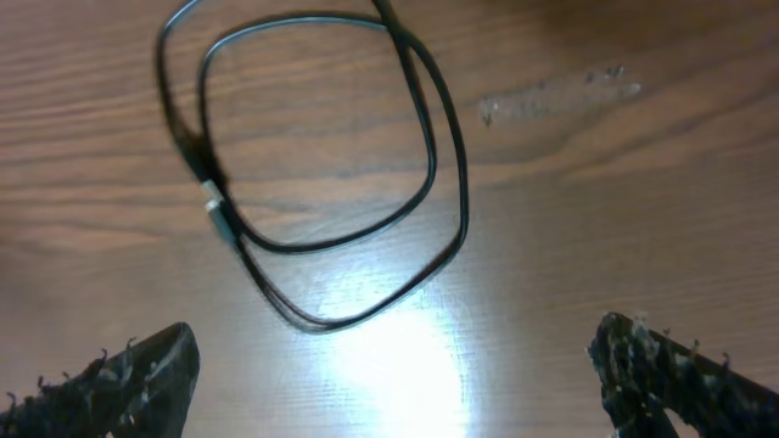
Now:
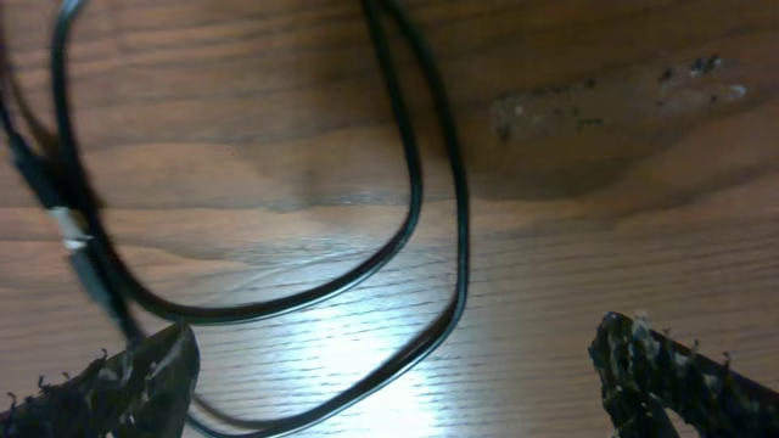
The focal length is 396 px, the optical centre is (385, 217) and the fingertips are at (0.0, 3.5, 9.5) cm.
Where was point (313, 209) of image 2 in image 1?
[366, 176]
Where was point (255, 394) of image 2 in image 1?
[330, 301]
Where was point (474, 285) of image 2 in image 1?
[472, 222]
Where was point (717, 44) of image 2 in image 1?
[620, 58]
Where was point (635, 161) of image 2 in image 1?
[573, 135]
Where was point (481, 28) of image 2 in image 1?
[469, 54]
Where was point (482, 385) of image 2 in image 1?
[480, 289]
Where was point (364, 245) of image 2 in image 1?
[399, 198]
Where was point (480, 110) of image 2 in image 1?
[471, 107]
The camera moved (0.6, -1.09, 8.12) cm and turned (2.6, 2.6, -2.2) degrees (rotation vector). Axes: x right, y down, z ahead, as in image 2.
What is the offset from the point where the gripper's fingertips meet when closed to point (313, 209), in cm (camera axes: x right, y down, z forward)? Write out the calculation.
Match in image 1: (366, 176)
Lens distortion: small
Corrected for the turn = (366, 176) rotated by (-2.6, -2.6, 2.2) degrees = (349, 193)
Parallax in x = 349 − 313 = 36 px
Pixels from centre = 349 − 385 = -36 px
Depth = (focal length × move right − pixels from centre × move ahead) ÷ parallax = (396 × 0.6 − (-36) × 8.12) ÷ 36 = (237.6 − (-292.32)) ÷ 36 = 529.92 ÷ 36 = 14.7 cm
Right of the camera = (x − centre x) × depth ÷ focal length = (313 − 385) × 14.7 ÷ 396 = -2.7 cm
Down from the camera = (y − centre y) × depth ÷ focal length = (209 − 217) × 14.7 ÷ 396 = -0.3 cm
From the fingertips = (right, down, depth) − fingertips = (-2.7, -0.3, 14.7) − (0.0, 3.5, 9.5) = (-2.7, -3.8, 5.2) cm
Between the fingers? no
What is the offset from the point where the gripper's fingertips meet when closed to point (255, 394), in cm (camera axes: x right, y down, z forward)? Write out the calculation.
Match in image 1: (330, 301)
Lens distortion: small
Corrected for the turn = (330, 301) rotated by (-2.6, -2.6, 2.2) degrees = (307, 318)
Parallax in y = 318 − 394 = -76 px
Pixels from centre = 318 − 217 = 101 px
Depth = (focal length × move down − pixels from centre × move ahead) ÷ parallax = (396 × (-1.09) − 101 × 8.12) ÷ (-76) = (-431.64 − 820.12) ÷ (-76) = -1251.76 ÷ (-76) = 16.5 cm
Right of the camera = (x − centre x) × depth ÷ focal length = (255 − 385) × 16.5 ÷ 396 = -5.4 cm
Down from the camera = (y − centre y) × depth ÷ focal length = (394 − 217) × 16.5 ÷ 396 = 7.4 cm
From the fingertips = (right, down, depth) − fingertips = (-5.4, 7.4, 16.5) − (0.0, 3.5, 9.5) = (-5.4, 3.9, 7.0) cm
Between the fingers? no
